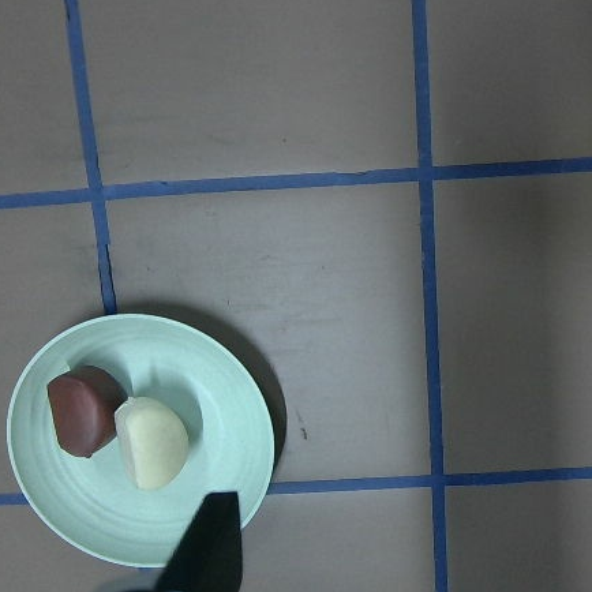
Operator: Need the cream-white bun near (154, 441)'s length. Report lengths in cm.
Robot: 6.6
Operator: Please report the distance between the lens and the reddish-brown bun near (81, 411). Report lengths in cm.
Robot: 45.0
